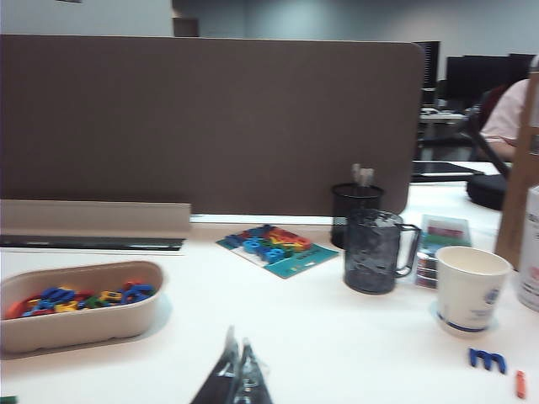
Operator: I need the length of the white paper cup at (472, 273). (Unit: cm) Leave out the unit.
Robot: 10.0
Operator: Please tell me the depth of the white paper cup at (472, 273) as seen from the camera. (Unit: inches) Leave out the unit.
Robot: 15.7
